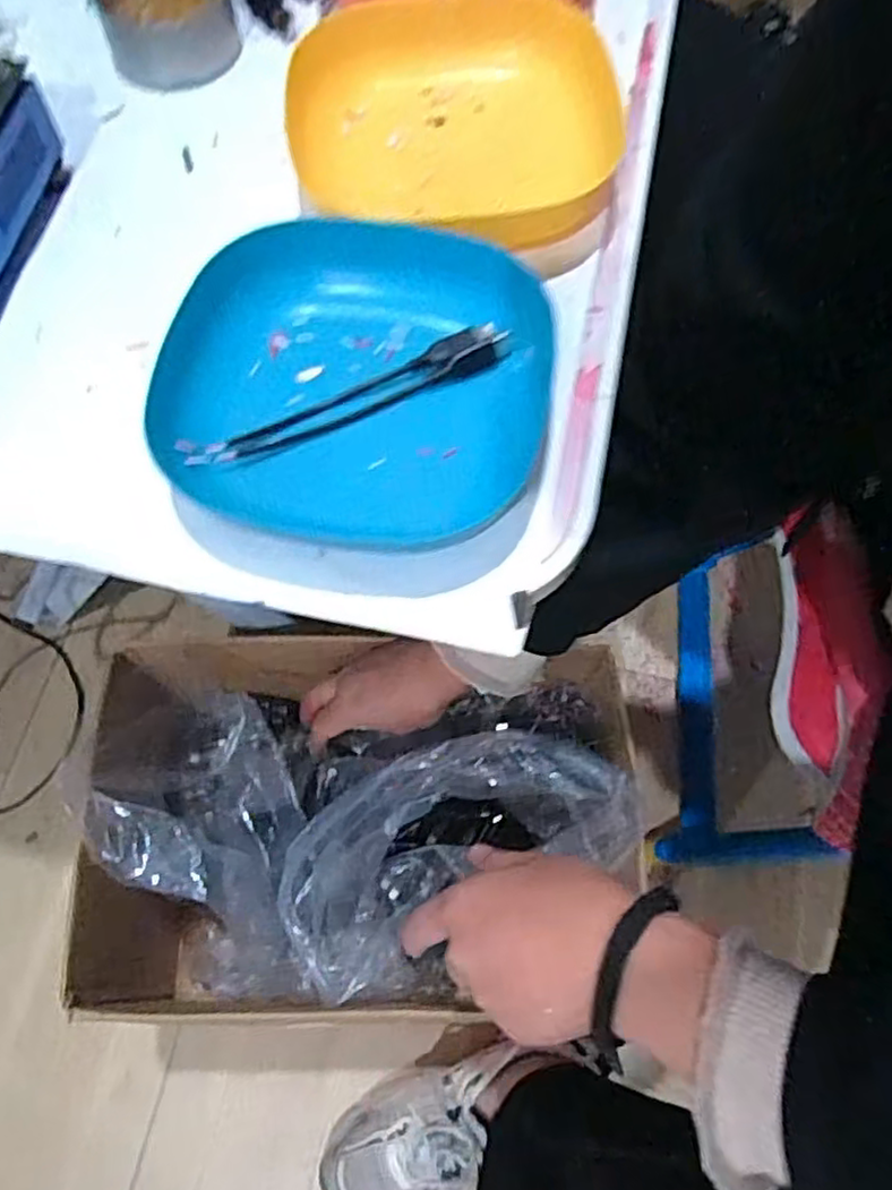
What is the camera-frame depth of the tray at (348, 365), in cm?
29.5
